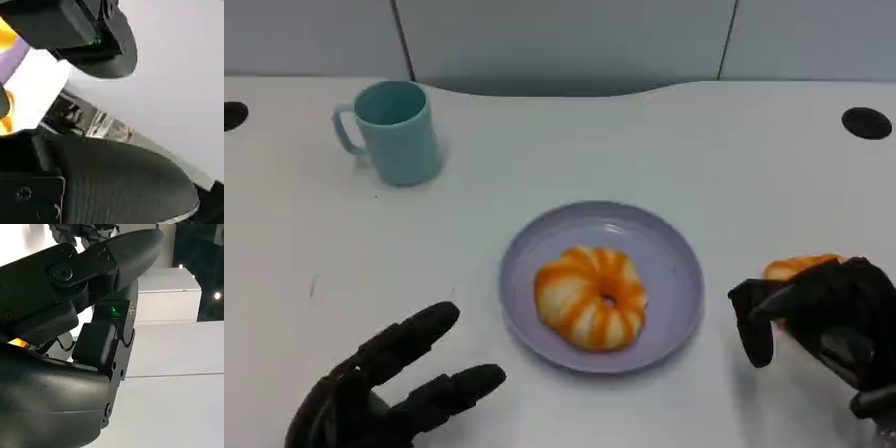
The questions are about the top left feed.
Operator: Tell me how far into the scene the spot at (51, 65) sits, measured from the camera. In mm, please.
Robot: about 580 millimetres
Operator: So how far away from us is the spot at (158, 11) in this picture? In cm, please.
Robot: about 57.7 centimetres
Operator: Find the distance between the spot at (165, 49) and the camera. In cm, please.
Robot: about 61.0 centimetres
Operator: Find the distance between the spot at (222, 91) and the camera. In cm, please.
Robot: about 62.1 centimetres
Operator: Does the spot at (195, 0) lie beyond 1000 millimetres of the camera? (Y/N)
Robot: N
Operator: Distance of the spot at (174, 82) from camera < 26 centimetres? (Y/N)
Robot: N
